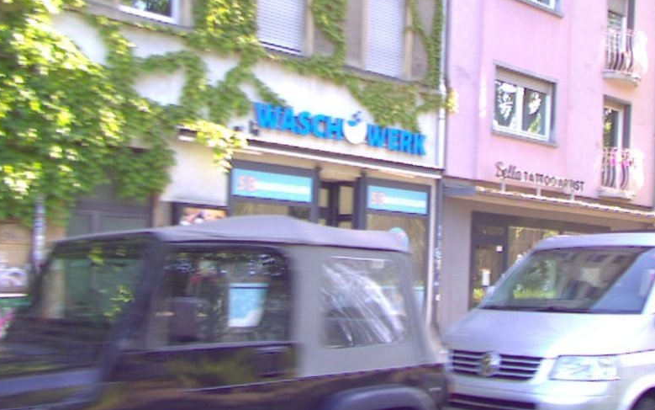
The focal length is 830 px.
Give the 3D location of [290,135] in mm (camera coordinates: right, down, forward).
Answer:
(-626, -1100, 14332)

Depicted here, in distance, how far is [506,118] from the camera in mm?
18628

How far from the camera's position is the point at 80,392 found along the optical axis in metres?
3.40

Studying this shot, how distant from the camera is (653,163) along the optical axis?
21.7 metres

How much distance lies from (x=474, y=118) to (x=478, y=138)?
0.41 meters

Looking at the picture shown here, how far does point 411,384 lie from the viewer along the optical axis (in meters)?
4.45

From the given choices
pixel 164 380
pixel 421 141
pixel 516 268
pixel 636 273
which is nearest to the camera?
pixel 164 380

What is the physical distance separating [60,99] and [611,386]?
8.66 meters

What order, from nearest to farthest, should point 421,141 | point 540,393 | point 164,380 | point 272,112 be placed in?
point 164,380, point 540,393, point 272,112, point 421,141

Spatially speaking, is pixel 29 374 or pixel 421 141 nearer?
pixel 29 374

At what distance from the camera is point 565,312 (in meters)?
6.32

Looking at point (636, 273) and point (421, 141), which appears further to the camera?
point (421, 141)

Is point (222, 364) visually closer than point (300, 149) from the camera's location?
Yes

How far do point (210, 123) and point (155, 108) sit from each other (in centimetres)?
86

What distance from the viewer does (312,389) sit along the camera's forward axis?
4.15m

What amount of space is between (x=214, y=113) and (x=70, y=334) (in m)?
9.60

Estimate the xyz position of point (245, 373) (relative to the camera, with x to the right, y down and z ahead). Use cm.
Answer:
(-40, 79, 403)

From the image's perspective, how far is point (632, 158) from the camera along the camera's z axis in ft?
66.9

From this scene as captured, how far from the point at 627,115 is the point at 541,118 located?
130 inches

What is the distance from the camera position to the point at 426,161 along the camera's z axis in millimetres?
16086

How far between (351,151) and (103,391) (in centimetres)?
1183

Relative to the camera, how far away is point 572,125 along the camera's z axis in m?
19.4

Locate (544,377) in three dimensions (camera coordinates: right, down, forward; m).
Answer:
(1.56, 1.19, 5.88)
